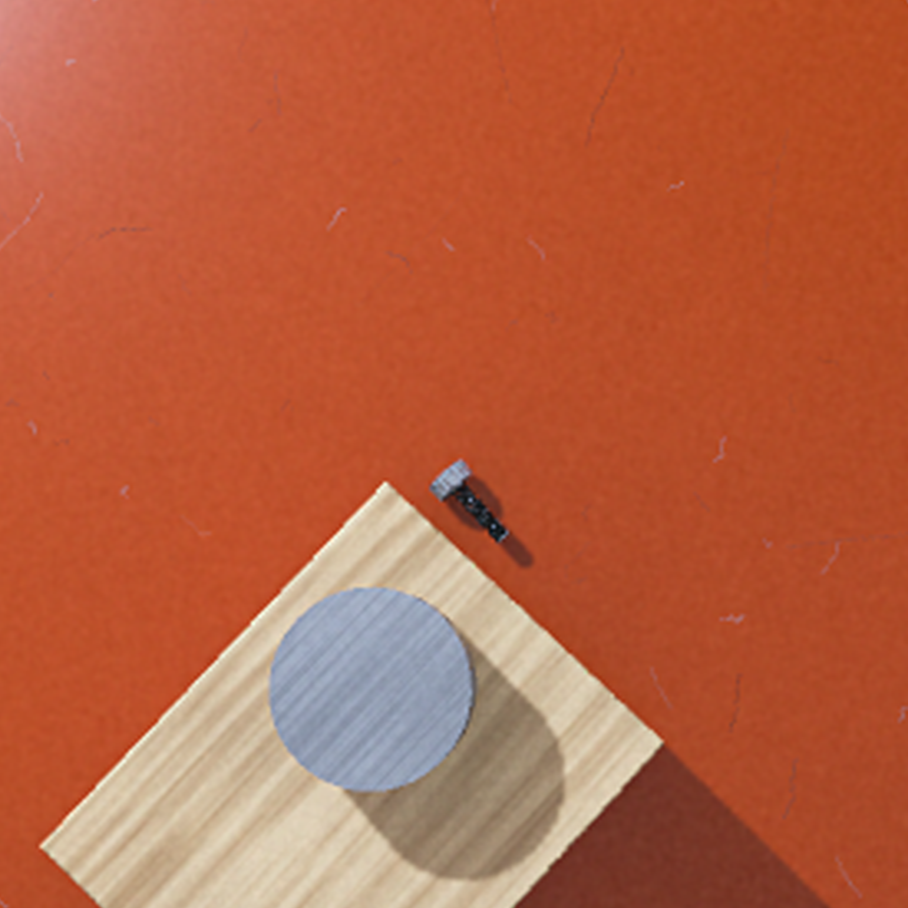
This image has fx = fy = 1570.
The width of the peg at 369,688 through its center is 4 centimetres.
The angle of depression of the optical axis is 82°.
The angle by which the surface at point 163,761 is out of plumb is 90°.
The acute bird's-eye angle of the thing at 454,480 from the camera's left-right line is 48°.
